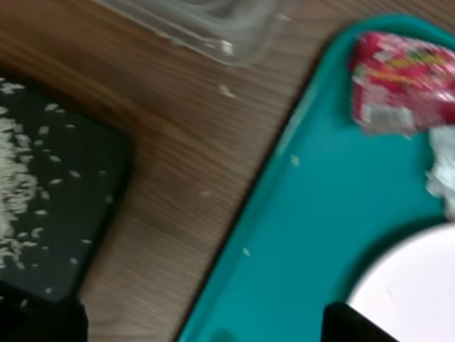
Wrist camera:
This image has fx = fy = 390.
- how should the end effector move to reach the red snack wrapper located at x=420, y=87, relative to itself
A rough figure will do.
- Right by 0.14 m; up by 0.01 m; forward by 0.19 m.
- Teleop check — nudging the hand 0.44 m forward, would it still be short of the teal tray located at x=340, y=200? Answer yes or no.
- No.
- Check whether the teal tray located at x=340, y=200 lies right of the TCP. Answer yes or no.
- Yes.
